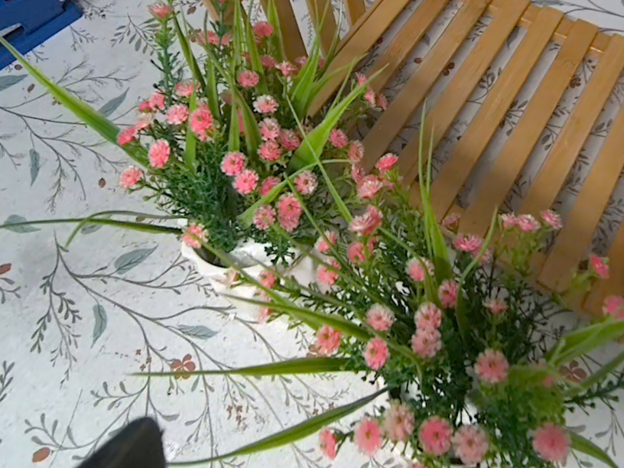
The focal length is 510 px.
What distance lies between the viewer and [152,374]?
15.00 inches

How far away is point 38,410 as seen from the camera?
393 millimetres

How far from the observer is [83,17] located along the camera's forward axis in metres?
0.54

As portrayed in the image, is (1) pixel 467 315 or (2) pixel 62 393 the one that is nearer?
(1) pixel 467 315

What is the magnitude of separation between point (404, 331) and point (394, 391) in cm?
2.2

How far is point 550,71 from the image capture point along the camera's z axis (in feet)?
1.22

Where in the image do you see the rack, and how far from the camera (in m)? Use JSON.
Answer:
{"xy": [520, 88], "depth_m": 0.374}

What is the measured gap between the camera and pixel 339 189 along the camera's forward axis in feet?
0.89

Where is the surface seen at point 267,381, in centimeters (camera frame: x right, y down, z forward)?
(-2.3, 8.6, 36.1)

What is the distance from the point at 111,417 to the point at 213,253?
12.6 cm

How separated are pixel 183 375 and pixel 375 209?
0.21m

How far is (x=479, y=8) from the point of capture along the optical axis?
0.41m

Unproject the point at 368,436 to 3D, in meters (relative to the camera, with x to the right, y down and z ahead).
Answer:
(0.021, 0.062, 0.182)

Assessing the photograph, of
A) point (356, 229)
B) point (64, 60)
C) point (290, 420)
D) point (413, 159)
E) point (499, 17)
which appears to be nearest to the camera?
point (356, 229)

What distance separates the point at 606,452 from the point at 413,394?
170mm

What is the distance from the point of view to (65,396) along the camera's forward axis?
1.286 ft

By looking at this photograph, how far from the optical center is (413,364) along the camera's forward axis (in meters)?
0.19

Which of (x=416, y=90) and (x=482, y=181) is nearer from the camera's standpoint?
(x=482, y=181)
